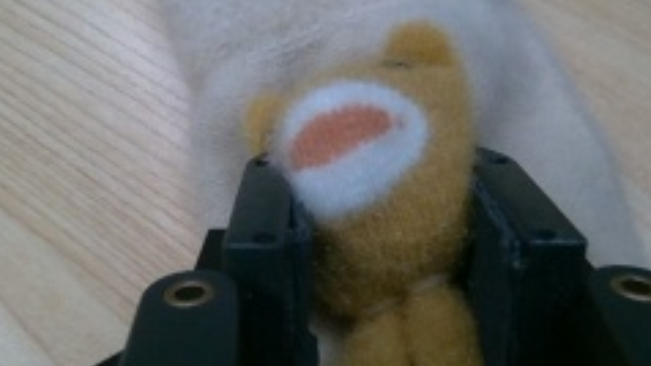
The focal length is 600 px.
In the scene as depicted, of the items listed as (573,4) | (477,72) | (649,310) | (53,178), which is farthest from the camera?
(573,4)

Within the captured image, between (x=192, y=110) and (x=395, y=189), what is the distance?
0.205ft

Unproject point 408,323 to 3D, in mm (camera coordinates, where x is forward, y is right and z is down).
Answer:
(81, 11, 19)

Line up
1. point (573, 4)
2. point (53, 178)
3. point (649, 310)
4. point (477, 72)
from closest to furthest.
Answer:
point (649, 310)
point (477, 72)
point (53, 178)
point (573, 4)

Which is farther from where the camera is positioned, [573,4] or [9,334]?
[573,4]

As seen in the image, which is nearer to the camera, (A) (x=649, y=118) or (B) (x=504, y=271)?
(B) (x=504, y=271)

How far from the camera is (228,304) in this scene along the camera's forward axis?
0.07m

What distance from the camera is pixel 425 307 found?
0.08 metres

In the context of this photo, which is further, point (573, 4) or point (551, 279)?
point (573, 4)

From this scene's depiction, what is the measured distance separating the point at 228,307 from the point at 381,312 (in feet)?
0.08

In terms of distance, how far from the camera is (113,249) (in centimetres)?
12.0

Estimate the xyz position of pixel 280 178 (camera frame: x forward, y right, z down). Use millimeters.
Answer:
(88, -7, -1)

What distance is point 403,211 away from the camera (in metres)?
0.08

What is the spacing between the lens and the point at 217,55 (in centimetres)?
11.1

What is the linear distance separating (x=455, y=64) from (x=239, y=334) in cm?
5.7

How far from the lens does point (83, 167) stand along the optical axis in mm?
127

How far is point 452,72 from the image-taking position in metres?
0.09

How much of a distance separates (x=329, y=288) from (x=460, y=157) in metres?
0.03

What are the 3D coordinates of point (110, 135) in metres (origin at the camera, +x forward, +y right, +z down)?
(0.131, -0.048, -0.011)

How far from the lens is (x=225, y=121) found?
0.356 feet

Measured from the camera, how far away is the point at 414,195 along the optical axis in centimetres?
8.0

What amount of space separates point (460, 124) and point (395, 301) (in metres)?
0.03
